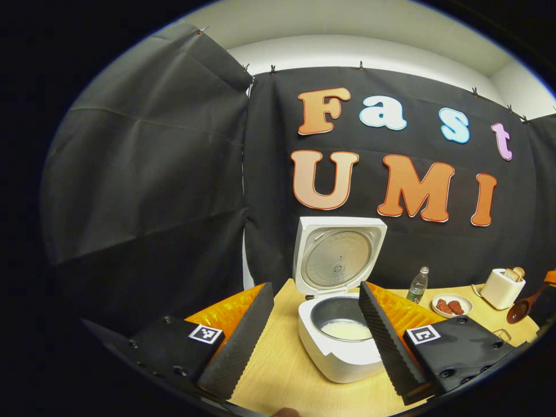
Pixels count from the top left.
Am I right that the spot at (179, 289) is closer to the camera than the spot at (220, 174), or not? Answer yes or no.
yes
Estimate the distance that separates the spot at (428, 214) and the spot at (179, 289). [metres]
1.098 m
Is the spot at (312, 279) nearer the camera than the spot at (395, 338), or is it the reverse?
the spot at (395, 338)
For this photo, is the spot at (328, 88) or the spot at (428, 214) closer to the camera?
the spot at (428, 214)
